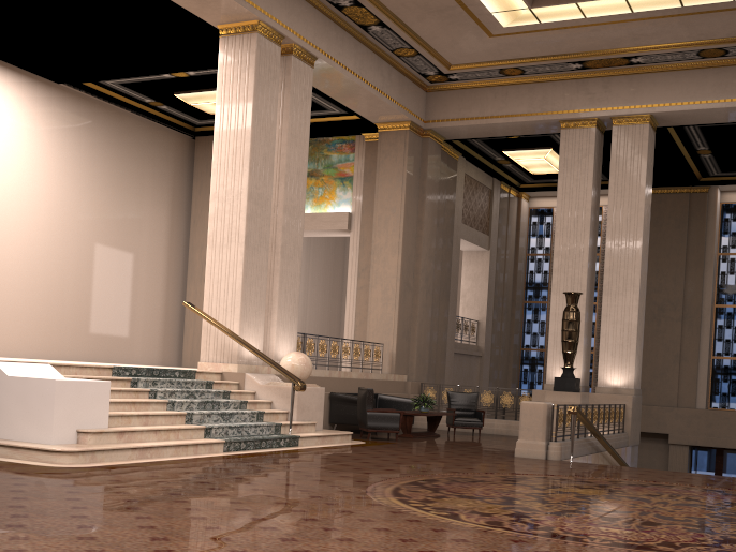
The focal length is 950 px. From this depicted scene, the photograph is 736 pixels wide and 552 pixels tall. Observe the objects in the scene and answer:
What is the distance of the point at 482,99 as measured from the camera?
19930 millimetres

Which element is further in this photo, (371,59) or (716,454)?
(716,454)

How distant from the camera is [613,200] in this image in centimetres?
1863

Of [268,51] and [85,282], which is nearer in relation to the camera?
[268,51]

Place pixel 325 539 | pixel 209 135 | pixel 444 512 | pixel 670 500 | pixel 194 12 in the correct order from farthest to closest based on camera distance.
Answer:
pixel 209 135 → pixel 194 12 → pixel 670 500 → pixel 444 512 → pixel 325 539

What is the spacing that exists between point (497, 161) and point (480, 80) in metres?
4.05

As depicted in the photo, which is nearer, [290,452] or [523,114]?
[290,452]

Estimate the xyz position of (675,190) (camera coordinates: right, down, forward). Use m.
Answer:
(7.91, -2.18, 24.69)

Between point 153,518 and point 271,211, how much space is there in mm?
9801

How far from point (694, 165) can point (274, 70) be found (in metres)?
12.0

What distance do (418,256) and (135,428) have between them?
10.8 meters

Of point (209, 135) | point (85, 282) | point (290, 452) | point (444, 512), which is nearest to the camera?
point (444, 512)

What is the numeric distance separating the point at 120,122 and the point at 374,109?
5500 millimetres

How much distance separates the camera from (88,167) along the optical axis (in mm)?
19540

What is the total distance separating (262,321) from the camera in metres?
15.0

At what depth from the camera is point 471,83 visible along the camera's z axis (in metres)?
20.0

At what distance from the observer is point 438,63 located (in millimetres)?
19039

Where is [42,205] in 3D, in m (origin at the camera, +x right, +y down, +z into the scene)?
(-6.27, -1.35, 18.40)

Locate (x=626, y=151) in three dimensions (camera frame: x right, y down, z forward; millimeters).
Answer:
(4991, -2383, 18634)

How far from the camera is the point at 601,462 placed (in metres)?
15.5

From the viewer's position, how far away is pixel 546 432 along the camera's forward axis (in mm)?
13372

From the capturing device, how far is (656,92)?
1837 centimetres

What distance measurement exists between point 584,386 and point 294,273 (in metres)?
6.55
